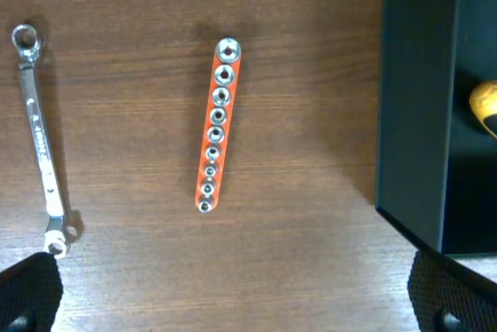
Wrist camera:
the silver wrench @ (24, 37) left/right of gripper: left
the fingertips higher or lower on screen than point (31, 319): higher
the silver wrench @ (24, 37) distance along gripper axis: 19 cm
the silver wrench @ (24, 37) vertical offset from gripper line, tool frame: up: 2 cm
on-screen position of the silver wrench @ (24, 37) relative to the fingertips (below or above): above
